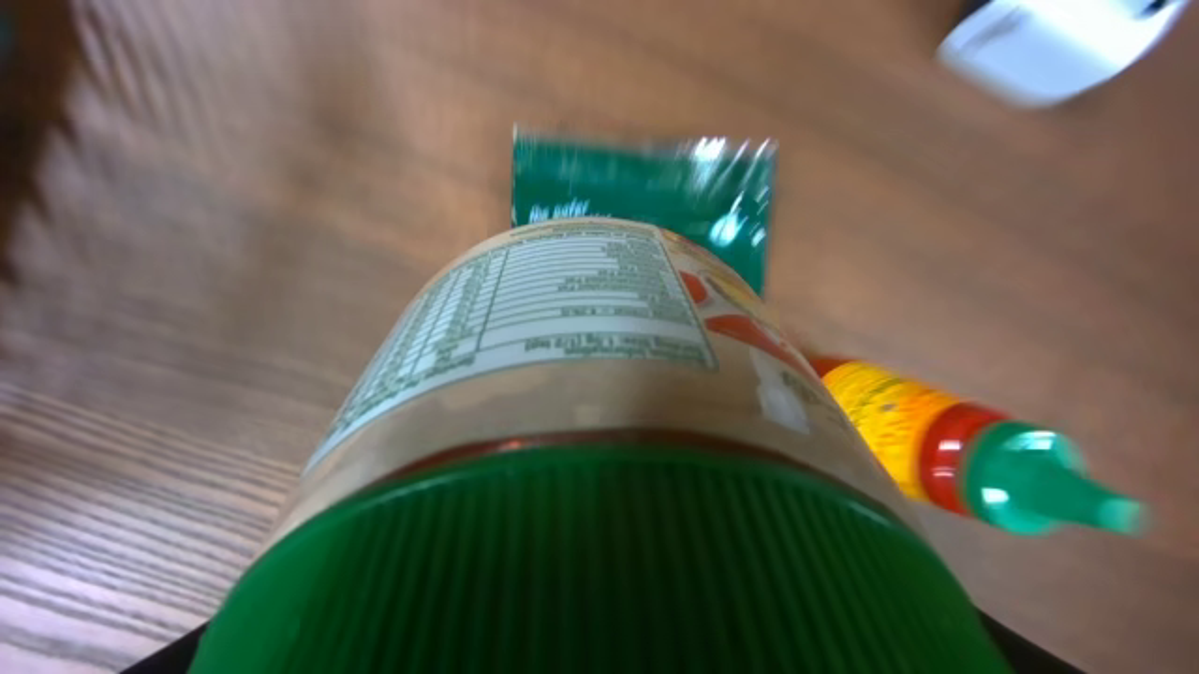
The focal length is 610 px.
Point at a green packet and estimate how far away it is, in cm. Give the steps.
Position in the image: (688, 186)
Opposite edges: (511, 199), (769, 217)
Size in the image = √((769 − 511)² + (217 − 199)²) = 259 px
Actual size ≈ 14.2 cm
Distance = focal length × actual size / size in the image = 610 × 14.2 / 259 = 33.4 cm
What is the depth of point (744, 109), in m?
0.347
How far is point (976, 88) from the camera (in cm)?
37.6
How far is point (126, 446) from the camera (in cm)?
29.7
